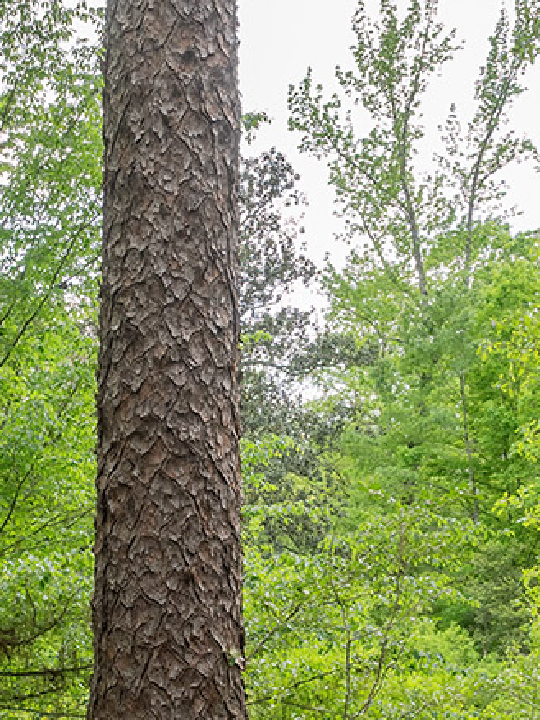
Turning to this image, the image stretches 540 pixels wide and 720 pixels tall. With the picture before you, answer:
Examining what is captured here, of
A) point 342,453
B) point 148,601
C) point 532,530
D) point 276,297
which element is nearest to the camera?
point 148,601

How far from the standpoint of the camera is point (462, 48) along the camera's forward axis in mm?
22586

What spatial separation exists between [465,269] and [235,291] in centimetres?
1674

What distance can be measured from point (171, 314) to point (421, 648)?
577 centimetres

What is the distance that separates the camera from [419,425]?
17.8 meters

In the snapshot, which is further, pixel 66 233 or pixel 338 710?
pixel 66 233

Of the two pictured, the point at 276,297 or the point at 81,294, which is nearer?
the point at 81,294

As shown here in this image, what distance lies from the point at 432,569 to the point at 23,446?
2.75 metres

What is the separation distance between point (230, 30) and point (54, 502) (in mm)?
3375

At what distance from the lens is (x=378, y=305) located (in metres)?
21.1

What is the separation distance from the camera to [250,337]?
24.5 feet

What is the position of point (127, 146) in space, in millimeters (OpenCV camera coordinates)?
(-692, -1003, 5250)

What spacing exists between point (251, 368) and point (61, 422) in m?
16.4

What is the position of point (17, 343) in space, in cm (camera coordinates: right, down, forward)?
(-171, -11, 717)

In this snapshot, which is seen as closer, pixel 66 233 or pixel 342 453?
pixel 66 233

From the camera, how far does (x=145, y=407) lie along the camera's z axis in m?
4.76

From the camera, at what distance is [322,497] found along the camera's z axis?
9657mm

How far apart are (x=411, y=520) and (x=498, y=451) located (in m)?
12.4

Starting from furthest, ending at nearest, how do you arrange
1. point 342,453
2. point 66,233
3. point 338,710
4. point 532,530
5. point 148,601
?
1. point 342,453
2. point 532,530
3. point 66,233
4. point 338,710
5. point 148,601

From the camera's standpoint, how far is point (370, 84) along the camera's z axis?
22655 millimetres

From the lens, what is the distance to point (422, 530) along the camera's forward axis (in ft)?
20.4

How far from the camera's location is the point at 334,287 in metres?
22.5

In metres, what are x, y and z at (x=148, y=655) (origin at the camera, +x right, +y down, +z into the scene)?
(-0.51, 1.24, 4.34)
